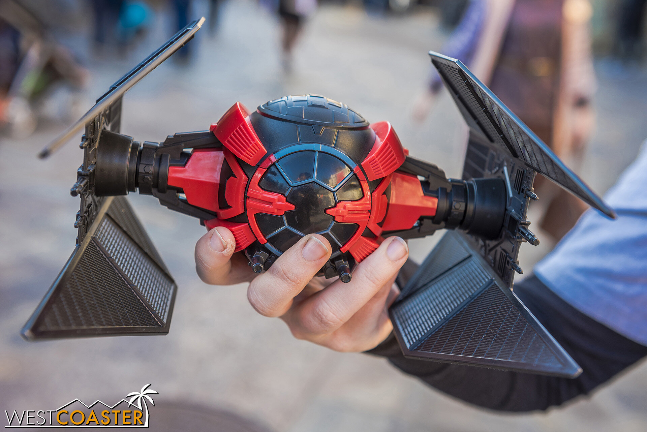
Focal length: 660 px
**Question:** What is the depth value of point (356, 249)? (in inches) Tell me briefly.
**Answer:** The camera's distance to point (356, 249) comes out to 13.0 inches.

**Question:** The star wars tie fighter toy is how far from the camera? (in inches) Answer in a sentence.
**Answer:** From where the picture was taken, the star wars tie fighter toy is about 12.2 inches away.

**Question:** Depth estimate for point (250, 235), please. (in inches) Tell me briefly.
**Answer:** The camera is separated from point (250, 235) by 12.7 inches.

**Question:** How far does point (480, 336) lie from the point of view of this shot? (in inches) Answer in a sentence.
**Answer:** Seen from the camera, point (480, 336) lies at a depth of 12.3 inches.

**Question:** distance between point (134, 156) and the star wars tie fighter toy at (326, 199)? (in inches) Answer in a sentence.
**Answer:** The distance separating point (134, 156) and the star wars tie fighter toy at (326, 199) is roughly 3.8 inches.

